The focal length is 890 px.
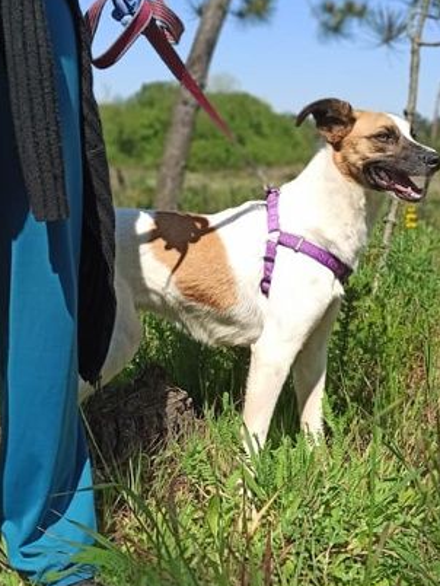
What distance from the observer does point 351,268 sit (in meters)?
3.00

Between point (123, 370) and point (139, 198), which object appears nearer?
point (123, 370)

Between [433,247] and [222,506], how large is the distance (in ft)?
9.04

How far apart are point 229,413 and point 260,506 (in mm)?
702

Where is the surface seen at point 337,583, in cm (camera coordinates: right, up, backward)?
(27, -68, -206)

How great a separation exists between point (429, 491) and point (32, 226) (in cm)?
114

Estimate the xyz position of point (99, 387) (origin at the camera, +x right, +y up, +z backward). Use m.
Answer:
(-0.40, -0.31, -2.96)

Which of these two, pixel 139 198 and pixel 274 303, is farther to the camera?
pixel 139 198

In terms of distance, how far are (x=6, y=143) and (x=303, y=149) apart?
16.4 m

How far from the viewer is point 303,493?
2.29 meters

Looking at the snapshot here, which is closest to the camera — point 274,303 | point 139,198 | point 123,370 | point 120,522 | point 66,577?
point 66,577

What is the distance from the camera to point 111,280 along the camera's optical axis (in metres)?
2.11

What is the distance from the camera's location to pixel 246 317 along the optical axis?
2.97 meters

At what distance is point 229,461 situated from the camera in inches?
102

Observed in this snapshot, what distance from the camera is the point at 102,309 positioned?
2.13 meters

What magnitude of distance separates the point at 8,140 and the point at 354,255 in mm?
1494

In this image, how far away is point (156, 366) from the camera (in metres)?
3.35

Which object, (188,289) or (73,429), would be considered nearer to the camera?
(73,429)

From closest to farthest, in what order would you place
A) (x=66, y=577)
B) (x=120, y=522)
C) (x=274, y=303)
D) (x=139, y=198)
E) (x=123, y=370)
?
(x=66, y=577), (x=120, y=522), (x=274, y=303), (x=123, y=370), (x=139, y=198)

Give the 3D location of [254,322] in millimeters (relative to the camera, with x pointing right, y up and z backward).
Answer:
(115, -100, -2974)

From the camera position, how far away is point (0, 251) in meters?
1.87

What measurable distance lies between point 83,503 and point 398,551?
728mm

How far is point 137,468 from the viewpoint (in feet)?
8.77
